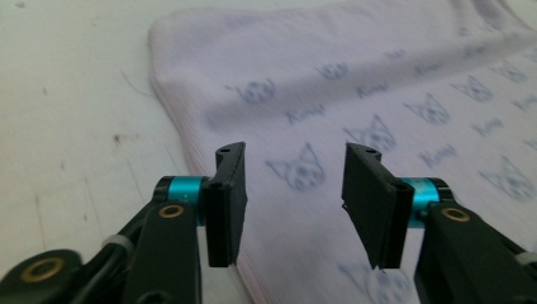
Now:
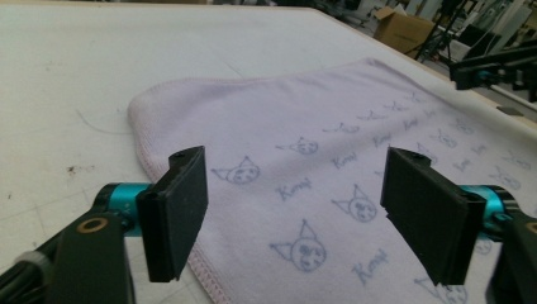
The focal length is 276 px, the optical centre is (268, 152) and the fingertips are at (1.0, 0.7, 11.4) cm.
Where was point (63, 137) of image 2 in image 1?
[109, 102]
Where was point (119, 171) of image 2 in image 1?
[162, 141]
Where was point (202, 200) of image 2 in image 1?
[243, 191]
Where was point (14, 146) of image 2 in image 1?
[65, 112]
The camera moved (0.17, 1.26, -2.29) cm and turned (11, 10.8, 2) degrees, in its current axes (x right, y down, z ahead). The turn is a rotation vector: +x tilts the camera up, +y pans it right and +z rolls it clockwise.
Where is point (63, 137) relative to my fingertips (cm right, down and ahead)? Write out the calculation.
In image 1: (109, 102)
Lens distortion: small
With the camera's turn undone = (109, 102) rotated by (-11, -10.8, -2) degrees = (33, 160)
Shift in x = 33 − 63 = -30 px
Pixels from centre = 33 − 268 = -235 px
Depth = (focal length × move right − pixels from centre × move ahead) / shift = (276 × 0.17 − (-235) × (-2.29)) / (-30) = (46.92 − 538.15) / (-30) = -491.23 / (-30) = 16.4 cm
Right of the camera = (x − centre x) × depth / focal length = (63 − 268) × 16.4 / 276 = -12.2 cm
Down from the camera = (y − centre y) × depth / focal length = (137 − 152) × 16.4 / 276 = -0.9 cm
Offset = (right, down, depth) − fingertips = (-12.2, -0.9, 16.4) − (1.0, 0.7, 11.4) = (-13.2, -1.6, 5.0) cm
Is that point where the fingertips would close? no
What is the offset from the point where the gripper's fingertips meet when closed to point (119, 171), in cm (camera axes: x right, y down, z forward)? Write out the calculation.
In image 1: (162, 141)
Lens distortion: small
With the camera's turn undone = (162, 141) rotated by (-11, -10.8, -2) degrees = (95, 201)
Shift in y = 201 − 171 = 30 px
Pixels from centre = 201 − 152 = 49 px
Depth = (focal length × move down − pixels from centre × move ahead) / shift = (276 × 1.26 − 49 × (-2.29)) / 30 = (347.76 − (-112.21)) / 30 = 459.97 / 30 = 15.3 cm
Right of the camera = (x − centre x) × depth / focal length = (119 − 268) × 15.3 / 276 = -8.3 cm
Down from the camera = (y − centre y) × depth / focal length = (171 − 152) × 15.3 / 276 = 1.1 cm
Offset = (right, down, depth) − fingertips = (-8.3, 1.1, 15.3) − (1.0, 0.7, 11.4) = (-9.3, 0.4, 3.9) cm
Is that point where the fingertips would close? no
